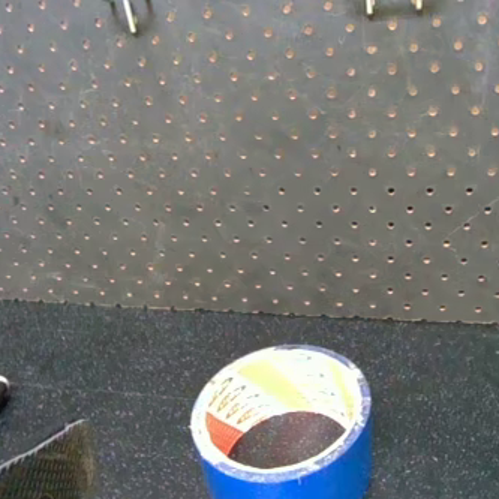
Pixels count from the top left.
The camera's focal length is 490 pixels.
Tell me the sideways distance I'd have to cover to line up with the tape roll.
Maybe 0.025 meters left.
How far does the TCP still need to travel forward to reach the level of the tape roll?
0.154 meters or so.
